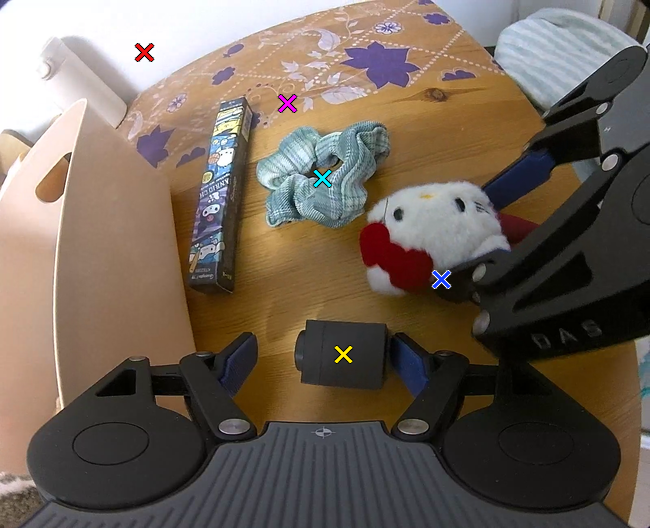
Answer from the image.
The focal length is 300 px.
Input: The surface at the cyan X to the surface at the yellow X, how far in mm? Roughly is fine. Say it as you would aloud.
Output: Eighty-four millimetres
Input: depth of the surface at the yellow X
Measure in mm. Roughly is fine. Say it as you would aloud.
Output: One hundred thirty millimetres
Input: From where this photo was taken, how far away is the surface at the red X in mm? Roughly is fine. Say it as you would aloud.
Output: Two hundred fifty millimetres
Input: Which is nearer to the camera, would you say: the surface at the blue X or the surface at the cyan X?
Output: The surface at the blue X
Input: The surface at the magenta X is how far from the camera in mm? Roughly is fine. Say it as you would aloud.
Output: Two hundred twenty-one millimetres
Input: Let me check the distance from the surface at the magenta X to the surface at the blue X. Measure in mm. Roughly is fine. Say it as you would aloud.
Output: One hundred eighty-eight millimetres
